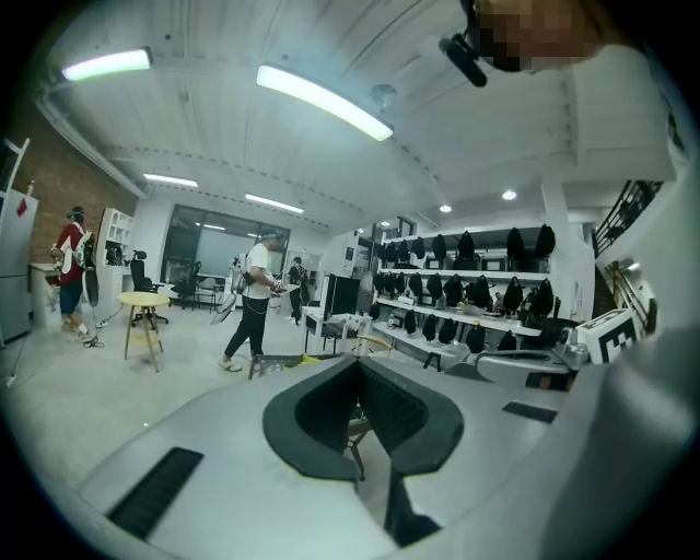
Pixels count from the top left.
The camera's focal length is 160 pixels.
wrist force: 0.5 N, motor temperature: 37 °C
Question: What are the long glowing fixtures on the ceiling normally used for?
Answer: They are normally used to light up the room.

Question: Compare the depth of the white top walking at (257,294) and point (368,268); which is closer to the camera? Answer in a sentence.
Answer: In this photo, of the white top walking at (257,294) and point (368,268), the one closer to the camera is the white top walking at (257,294).

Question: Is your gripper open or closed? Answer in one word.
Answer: Open

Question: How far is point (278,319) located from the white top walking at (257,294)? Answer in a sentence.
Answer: The 3D distance between point (278,319) and the white top walking at (257,294) comes to 2.34 m.

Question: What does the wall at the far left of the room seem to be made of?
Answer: It seems to be made of brick.

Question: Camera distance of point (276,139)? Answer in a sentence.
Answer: In this image, the depth of point (276,139) is roughly 1.70 m.

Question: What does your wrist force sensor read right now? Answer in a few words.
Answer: 0.5 N

